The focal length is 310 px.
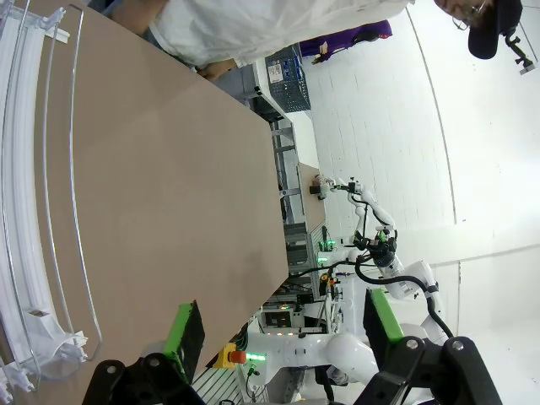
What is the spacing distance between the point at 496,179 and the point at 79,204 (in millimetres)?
4571

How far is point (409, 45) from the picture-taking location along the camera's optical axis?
3.615 m

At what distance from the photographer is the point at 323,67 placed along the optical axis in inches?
159.50

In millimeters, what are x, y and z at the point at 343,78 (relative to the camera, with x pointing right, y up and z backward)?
(1033, 1821, -3980)

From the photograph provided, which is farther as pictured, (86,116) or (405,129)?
(405,129)

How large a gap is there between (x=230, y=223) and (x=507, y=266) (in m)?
4.512

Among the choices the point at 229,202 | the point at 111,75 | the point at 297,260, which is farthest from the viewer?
the point at 297,260

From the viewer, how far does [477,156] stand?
3.477 m

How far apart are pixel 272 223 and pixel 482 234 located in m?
3.893

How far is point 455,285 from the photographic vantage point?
12.226ft

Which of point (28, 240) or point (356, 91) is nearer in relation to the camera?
point (28, 240)

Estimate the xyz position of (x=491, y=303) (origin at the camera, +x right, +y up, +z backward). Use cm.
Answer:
(326.6, -141.8, -354.2)

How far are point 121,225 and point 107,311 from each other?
4.58 inches

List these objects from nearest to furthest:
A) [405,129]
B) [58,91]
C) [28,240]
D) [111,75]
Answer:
[28,240]
[58,91]
[111,75]
[405,129]

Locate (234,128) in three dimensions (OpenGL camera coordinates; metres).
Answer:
(-0.096, 0.209, -0.794)

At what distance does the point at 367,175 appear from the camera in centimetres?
401.8

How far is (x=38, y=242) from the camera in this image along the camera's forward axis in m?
0.245

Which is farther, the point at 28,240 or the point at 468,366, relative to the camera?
the point at 28,240

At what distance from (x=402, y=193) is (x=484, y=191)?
1.217 m

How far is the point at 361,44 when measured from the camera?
3842 millimetres

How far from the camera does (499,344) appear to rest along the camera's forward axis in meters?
3.279

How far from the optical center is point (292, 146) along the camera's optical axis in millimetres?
2587

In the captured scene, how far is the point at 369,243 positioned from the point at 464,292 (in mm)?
3782
